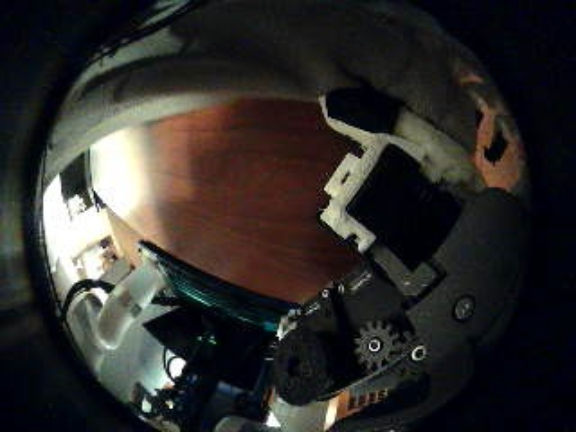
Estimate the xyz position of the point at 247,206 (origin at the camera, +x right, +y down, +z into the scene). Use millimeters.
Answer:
(-21, -4, 81)

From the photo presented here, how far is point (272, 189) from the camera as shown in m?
0.073

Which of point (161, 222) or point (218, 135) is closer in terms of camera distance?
point (218, 135)

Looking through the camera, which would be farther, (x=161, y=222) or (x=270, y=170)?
(x=161, y=222)

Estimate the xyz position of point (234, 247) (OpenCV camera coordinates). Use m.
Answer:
(-0.036, 0.026, 0.097)

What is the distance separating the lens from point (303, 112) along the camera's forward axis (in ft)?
0.175

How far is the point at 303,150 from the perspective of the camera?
6.1cm

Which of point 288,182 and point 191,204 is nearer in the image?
point 288,182

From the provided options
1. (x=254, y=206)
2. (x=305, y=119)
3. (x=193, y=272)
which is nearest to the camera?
(x=305, y=119)

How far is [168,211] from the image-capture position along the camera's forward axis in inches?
4.01

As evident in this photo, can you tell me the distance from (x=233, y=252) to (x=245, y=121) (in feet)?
0.296

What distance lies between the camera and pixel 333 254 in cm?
8.1

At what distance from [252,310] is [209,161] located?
0.285 m

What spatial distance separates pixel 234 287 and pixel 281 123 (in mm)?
269

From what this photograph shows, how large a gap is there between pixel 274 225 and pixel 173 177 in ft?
0.282

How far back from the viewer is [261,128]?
6.0cm

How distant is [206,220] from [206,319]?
35.6 centimetres

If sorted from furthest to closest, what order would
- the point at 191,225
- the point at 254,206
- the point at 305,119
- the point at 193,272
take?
the point at 193,272 → the point at 191,225 → the point at 254,206 → the point at 305,119

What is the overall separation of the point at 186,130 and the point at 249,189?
6.0 cm

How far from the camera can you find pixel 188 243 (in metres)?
0.112

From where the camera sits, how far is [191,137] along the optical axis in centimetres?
6.9

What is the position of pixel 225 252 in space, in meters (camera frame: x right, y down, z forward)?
(-0.046, 0.033, 0.102)

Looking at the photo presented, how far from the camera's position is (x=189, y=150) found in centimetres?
7.3
